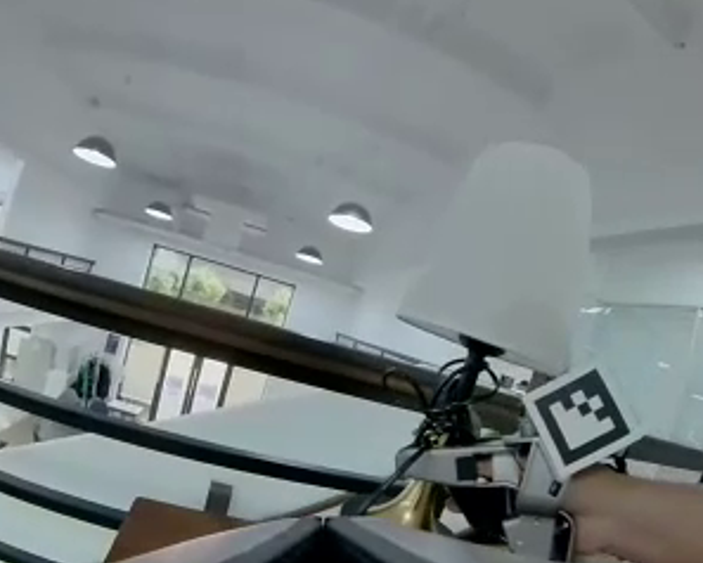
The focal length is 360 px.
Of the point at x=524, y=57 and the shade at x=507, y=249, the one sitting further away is the point at x=524, y=57.
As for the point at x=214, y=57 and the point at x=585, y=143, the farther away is the point at x=214, y=57.
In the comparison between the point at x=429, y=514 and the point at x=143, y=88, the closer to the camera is the point at x=429, y=514.
